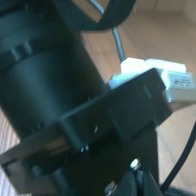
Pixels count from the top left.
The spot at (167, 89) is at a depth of 16.1 centimetres.
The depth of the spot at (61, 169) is 10.6 centimetres.
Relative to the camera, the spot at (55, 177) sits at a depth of 10.6 centimetres.
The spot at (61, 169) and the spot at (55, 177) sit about 0.4 centimetres from each other.
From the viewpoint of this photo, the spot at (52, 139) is 9.7 centimetres away.
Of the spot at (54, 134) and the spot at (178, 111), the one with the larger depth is the spot at (178, 111).
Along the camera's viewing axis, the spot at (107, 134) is 11.0 centimetres out.
